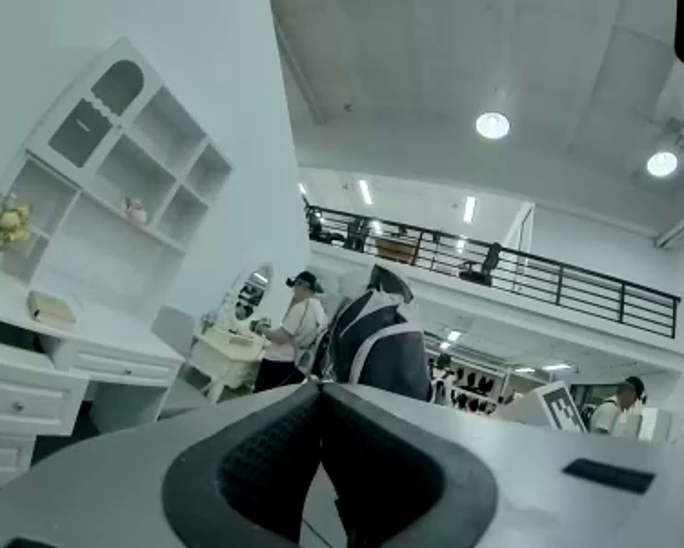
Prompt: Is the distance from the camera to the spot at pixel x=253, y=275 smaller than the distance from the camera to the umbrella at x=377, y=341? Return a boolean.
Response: false

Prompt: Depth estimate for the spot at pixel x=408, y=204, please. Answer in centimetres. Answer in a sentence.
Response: From the lens, the spot at pixel x=408, y=204 is about 682 cm away.

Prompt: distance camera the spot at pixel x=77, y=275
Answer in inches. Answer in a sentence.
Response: The z-distance from the camera to the spot at pixel x=77, y=275 is 45 in.

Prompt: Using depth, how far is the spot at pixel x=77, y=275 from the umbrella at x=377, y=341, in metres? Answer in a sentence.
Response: The segment joining the spot at pixel x=77, y=275 and the umbrella at x=377, y=341 has a length of 1.78 m.

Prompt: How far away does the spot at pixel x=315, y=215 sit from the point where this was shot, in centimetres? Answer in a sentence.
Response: The spot at pixel x=315, y=215 has a depth from the camera of 640 cm.

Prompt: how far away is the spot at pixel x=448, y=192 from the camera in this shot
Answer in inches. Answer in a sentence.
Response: The camera sees the spot at pixel x=448, y=192 at a depth of 243 in.

